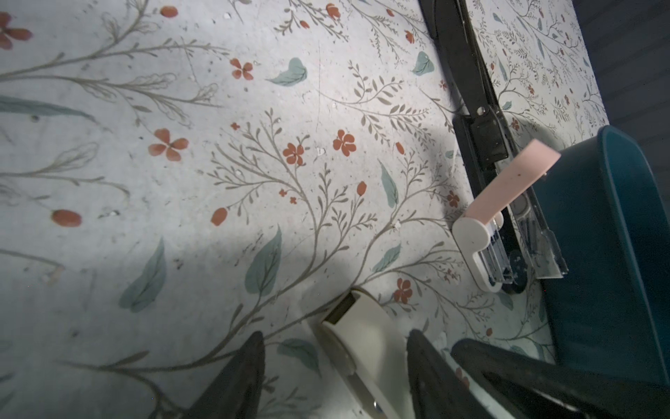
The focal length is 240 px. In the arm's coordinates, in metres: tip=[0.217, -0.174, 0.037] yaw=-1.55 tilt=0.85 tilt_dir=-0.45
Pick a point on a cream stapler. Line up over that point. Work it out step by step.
Cream stapler: at (362, 345)
Going straight down, the gripper lands at: (307, 332)
Error right in the image ≈ 0.013 m
Error up in the image ≈ -0.001 m
Image right, in the arm's axes = (cos(yaw), sin(yaw)) = (cos(-1.55), sin(-1.55)) = (0.021, -1.000)
Image up, in the arm's axes = (-sin(yaw), cos(yaw)) = (1.000, 0.021)
Move = error right × image right + error up × image up = 0.013 × (0.021, -1.000) + (-0.001) × (1.000, 0.021) = (-0.001, -0.013) m
New position = tip + move = (0.217, -0.174) + (-0.001, -0.013) = (0.216, -0.187) m
Distance to move = √((-0.001)² + (-0.013)²) = 0.013 m
Lined up before the move (within 0.02 m)? 0.013 < 0.02, so yes
